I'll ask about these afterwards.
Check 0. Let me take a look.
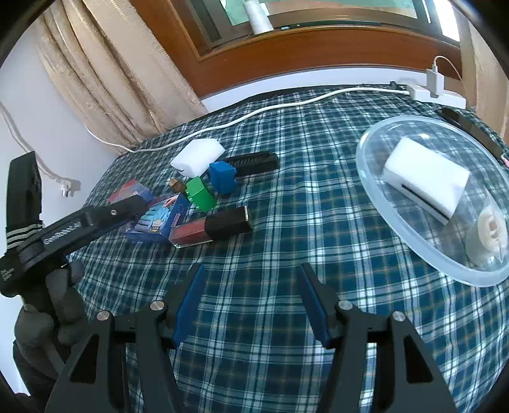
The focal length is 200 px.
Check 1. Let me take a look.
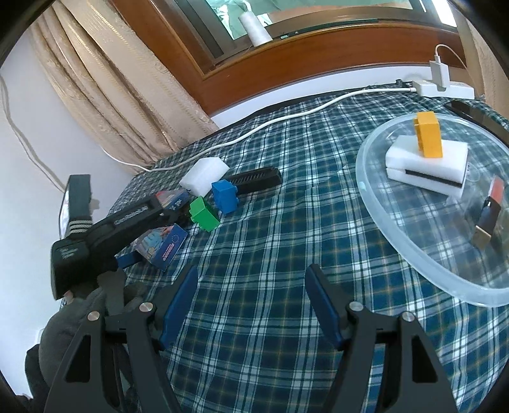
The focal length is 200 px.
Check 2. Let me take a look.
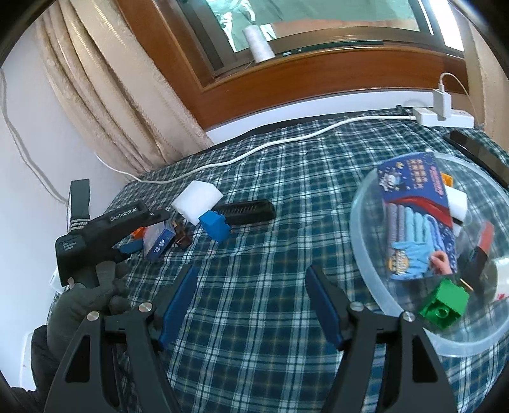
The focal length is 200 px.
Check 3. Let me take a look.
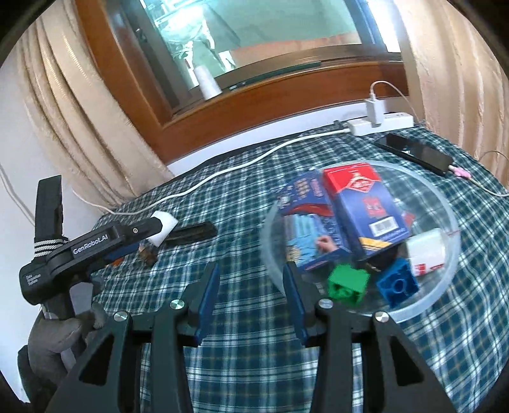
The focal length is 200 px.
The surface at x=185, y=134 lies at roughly 509 millimetres from the camera.
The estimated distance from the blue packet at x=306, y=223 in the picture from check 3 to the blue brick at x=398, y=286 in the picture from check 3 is 107 millimetres.
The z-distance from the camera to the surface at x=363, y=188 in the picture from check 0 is 173 millimetres.
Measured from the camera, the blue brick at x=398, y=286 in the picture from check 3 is 118 millimetres away.
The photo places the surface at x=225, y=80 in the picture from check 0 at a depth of 419 millimetres.
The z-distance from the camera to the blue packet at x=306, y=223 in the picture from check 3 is 185 millimetres.
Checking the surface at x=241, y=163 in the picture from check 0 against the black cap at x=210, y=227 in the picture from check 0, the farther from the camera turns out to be the surface at x=241, y=163 in the picture from check 0.
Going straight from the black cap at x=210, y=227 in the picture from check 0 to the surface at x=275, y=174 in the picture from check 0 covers 103 millimetres.
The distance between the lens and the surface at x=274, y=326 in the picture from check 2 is 147 millimetres.
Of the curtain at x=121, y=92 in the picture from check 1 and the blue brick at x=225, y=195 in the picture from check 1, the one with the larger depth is the curtain.
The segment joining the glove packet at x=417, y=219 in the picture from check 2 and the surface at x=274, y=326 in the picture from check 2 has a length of 144 millimetres.
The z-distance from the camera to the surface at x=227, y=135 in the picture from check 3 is 518 millimetres.
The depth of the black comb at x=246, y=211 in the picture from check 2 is 244 millimetres.
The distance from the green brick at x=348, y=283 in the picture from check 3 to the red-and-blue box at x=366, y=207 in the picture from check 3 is 68 millimetres.
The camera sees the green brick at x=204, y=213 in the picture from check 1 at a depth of 220 millimetres.
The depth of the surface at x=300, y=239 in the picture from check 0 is 168 millimetres.
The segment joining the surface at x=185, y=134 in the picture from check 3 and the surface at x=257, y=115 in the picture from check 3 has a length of 213 millimetres.
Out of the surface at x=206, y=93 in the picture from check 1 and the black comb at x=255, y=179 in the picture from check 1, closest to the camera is the black comb at x=255, y=179 in the picture from check 1.
